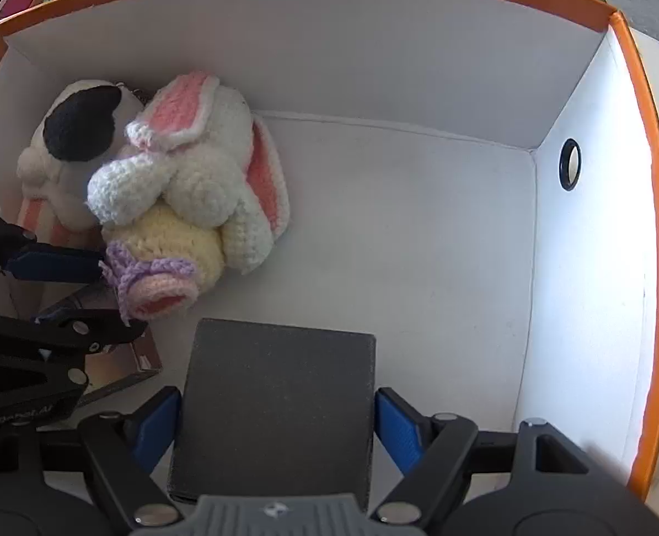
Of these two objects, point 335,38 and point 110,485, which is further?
point 335,38

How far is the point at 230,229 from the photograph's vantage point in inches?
6.58

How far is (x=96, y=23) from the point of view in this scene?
0.470 ft

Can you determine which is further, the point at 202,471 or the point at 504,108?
the point at 504,108

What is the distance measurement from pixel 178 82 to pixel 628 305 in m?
0.20

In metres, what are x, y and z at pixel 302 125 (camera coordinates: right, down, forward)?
(-0.013, -0.078, 0.216)

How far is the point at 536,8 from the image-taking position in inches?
4.31

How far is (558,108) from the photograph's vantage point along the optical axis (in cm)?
15.7

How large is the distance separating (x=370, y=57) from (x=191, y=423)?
0.16m

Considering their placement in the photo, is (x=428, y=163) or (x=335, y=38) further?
(x=428, y=163)

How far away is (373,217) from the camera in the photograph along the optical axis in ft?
0.66

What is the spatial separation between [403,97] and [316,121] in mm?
52

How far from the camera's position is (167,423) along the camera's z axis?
111mm

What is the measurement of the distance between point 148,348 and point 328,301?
0.09 meters

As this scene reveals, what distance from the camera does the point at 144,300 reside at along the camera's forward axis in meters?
0.14

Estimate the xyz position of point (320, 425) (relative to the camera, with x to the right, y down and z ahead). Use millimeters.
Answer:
(-2, 49, 124)

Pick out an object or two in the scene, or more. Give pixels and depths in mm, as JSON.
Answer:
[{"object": "box floor", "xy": [424, 233], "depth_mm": 197}, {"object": "flat black box", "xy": [279, 399], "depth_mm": 127}, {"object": "crocheted bunny", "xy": [203, 173], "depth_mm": 147}]

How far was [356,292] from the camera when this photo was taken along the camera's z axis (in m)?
0.19
